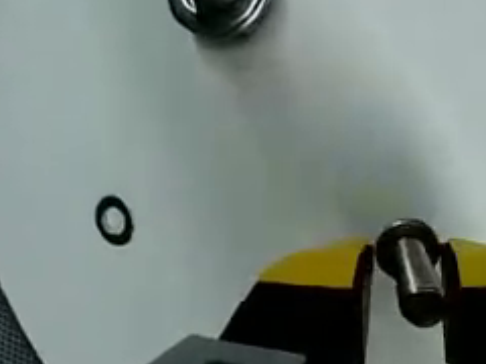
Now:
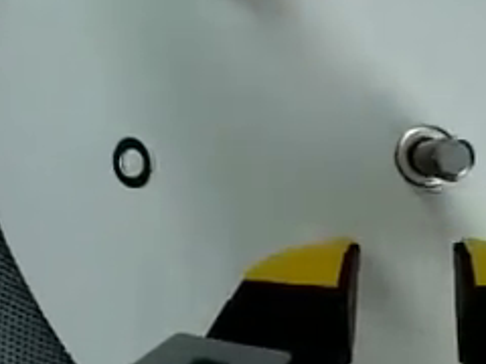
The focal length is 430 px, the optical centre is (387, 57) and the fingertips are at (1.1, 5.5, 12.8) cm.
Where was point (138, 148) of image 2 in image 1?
[120, 208]
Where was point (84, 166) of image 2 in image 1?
[68, 215]
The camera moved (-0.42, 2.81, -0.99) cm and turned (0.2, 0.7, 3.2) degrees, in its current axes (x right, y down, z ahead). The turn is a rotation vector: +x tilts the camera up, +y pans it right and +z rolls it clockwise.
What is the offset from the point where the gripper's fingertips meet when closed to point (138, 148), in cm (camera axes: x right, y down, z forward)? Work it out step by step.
Match in image 1: (120, 208)
Lens distortion: too large to triangulate
Depth ~ 14.1 cm
Right of the camera ~ -9.5 cm
Down from the camera ~ 3.5 cm
Offset = (right, down, depth) - fingertips = (-9.5, 3.5, 14.1) - (1.1, 5.5, 12.8) = (-10.6, -2.0, 1.3) cm
If I closed now, would that point be between the fingertips? no
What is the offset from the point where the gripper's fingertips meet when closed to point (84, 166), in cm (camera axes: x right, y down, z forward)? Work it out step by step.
Match in image 1: (68, 215)
Lens distortion: too large to triangulate
Depth ~ 13.9 cm
Right of the camera ~ -12.4 cm
Down from the camera ~ 4.5 cm
Offset = (right, down, depth) - fingertips = (-12.4, 4.5, 13.9) - (1.1, 5.5, 12.8) = (-13.5, -1.0, 1.1) cm
If I closed now, would that point be between the fingertips? no
